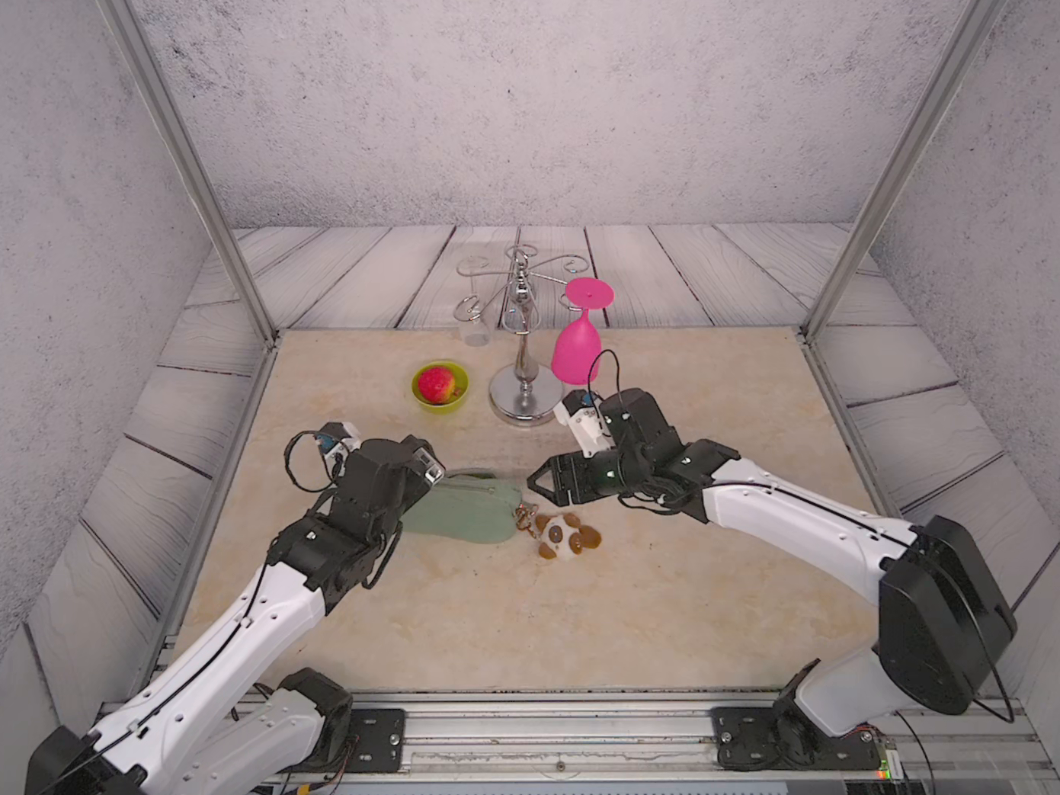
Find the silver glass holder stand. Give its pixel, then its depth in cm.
(526, 394), 111.3 cm
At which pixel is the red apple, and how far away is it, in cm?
(435, 383), 106.8 cm
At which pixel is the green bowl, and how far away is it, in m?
(461, 379), 1.099 m
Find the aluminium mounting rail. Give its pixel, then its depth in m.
(587, 748), 0.748 m
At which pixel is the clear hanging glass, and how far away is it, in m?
(475, 326), 1.063 m
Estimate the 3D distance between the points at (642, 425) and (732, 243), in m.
0.623
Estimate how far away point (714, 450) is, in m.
0.625
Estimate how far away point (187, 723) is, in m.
0.425
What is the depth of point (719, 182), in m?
1.013
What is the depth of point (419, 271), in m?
1.151
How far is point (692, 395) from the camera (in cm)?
112.9
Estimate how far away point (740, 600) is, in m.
0.872
